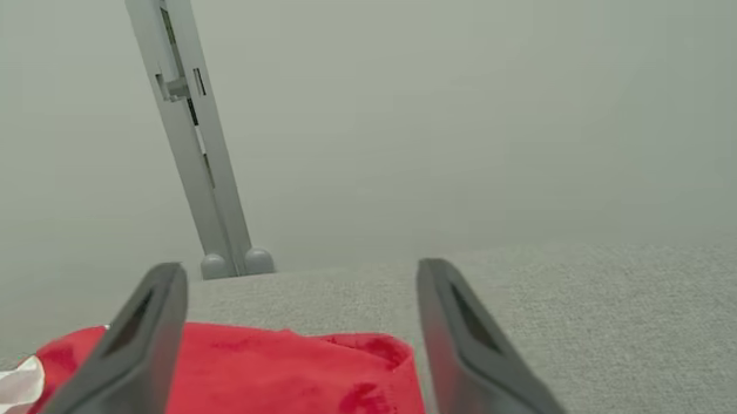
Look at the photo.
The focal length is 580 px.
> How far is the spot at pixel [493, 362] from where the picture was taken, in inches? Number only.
3.4
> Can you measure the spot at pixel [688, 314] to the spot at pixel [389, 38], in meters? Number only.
0.466
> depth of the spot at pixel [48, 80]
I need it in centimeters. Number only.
71.2
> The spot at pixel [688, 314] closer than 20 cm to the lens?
no
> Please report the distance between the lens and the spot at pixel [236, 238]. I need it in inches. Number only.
32.0
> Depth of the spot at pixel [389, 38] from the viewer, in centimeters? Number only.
70.7
